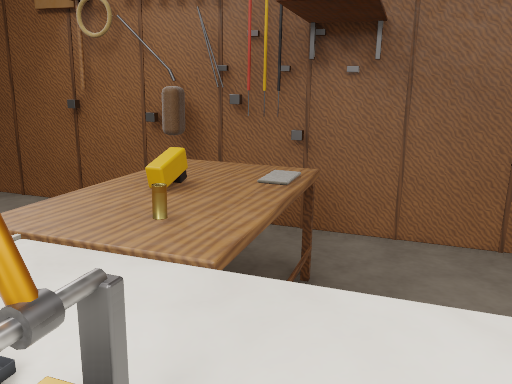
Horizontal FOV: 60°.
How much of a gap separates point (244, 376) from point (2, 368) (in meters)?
0.46

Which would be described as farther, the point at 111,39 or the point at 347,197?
the point at 111,39

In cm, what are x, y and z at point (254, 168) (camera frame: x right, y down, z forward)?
(-1.0, -15.7, 296.7)

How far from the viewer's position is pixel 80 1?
4304 mm

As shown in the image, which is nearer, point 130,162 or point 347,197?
point 347,197

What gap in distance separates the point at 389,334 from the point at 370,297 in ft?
0.61

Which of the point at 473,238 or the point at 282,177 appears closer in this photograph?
the point at 282,177

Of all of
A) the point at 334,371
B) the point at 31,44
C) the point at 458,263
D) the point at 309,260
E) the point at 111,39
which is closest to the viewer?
the point at 334,371

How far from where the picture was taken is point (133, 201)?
6.793 ft

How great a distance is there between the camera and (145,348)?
95.5 cm

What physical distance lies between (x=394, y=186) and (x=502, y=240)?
38.24 inches

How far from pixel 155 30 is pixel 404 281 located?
3.21 metres

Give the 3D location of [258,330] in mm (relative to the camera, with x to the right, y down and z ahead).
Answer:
(6, 323, 1035)

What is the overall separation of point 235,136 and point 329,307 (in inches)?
127.90

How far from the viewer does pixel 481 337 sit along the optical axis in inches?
40.34

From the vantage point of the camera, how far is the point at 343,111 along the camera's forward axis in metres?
3.89

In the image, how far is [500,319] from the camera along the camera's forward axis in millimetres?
1107

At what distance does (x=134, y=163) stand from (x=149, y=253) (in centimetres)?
341.4

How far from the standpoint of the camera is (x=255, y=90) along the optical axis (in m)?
4.11

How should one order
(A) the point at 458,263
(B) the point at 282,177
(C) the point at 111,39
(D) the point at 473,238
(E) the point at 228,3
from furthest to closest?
1. (C) the point at 111,39
2. (E) the point at 228,3
3. (D) the point at 473,238
4. (A) the point at 458,263
5. (B) the point at 282,177

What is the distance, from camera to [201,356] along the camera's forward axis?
3.055ft

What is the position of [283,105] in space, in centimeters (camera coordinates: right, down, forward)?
(25.1, -79.0, 405.1)

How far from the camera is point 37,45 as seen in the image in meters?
4.78
